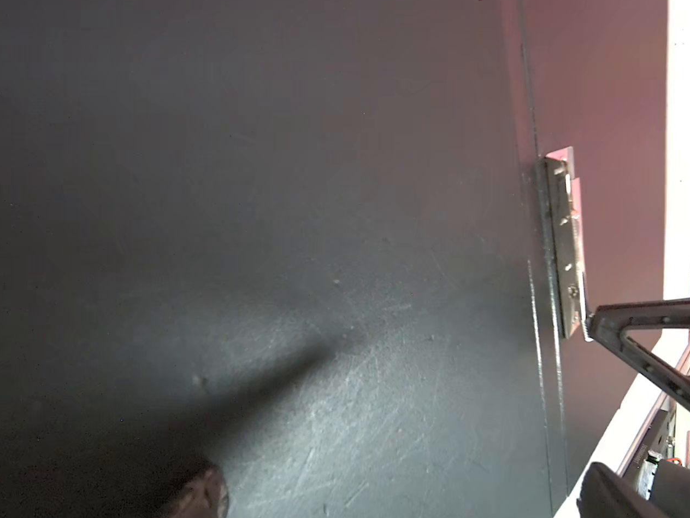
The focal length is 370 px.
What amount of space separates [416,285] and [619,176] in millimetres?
226

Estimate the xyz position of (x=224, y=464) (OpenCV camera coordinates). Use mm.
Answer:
(-31, 51, 100)

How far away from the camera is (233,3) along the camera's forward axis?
96 mm

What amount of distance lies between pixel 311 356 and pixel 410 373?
0.141 ft

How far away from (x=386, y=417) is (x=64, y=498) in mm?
87

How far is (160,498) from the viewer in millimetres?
93

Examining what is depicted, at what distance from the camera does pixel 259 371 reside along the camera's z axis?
10.4 centimetres

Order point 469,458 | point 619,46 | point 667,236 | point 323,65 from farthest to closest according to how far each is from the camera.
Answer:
1. point 667,236
2. point 619,46
3. point 469,458
4. point 323,65

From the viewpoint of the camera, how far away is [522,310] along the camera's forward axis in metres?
0.18

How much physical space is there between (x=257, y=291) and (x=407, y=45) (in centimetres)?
9.0

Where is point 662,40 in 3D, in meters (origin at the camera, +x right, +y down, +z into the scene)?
(0.282, -0.182, 0.299)

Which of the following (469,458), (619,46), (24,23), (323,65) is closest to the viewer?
(24,23)

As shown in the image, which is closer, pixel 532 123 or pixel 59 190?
pixel 59 190

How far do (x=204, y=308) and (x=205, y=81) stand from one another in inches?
1.97

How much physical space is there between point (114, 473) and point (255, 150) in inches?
3.01

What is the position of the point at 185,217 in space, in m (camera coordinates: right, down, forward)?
(-0.036, -0.009, 0.093)

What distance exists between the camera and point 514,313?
17.3 centimetres

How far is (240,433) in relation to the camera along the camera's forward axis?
4.00 inches

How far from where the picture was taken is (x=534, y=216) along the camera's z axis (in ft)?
0.59

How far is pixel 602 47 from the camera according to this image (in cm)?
22.2

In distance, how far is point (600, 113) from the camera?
0.23 metres

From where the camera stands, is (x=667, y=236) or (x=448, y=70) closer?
(x=448, y=70)
